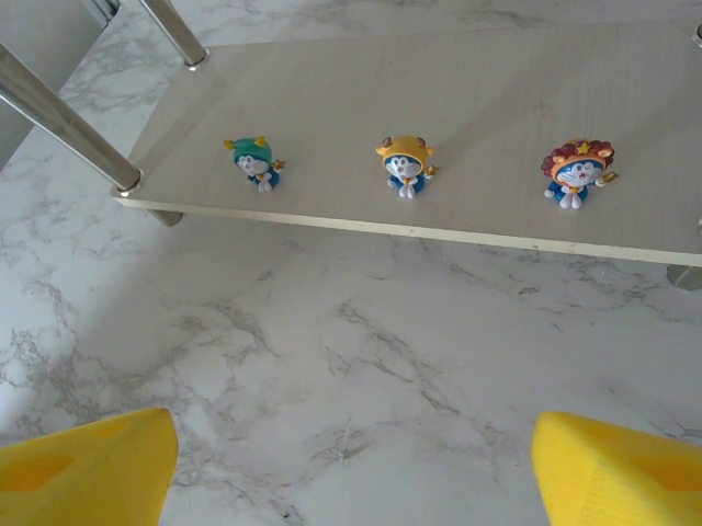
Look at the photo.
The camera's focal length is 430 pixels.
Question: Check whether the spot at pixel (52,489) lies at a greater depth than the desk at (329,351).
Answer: no

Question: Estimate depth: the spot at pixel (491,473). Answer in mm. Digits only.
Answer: 282

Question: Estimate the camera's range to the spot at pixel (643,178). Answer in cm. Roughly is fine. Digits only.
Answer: 27

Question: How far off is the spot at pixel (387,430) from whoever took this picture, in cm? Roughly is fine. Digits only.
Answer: 31

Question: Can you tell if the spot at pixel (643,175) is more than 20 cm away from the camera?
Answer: yes

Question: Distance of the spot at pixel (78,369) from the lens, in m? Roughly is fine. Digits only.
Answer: 0.41

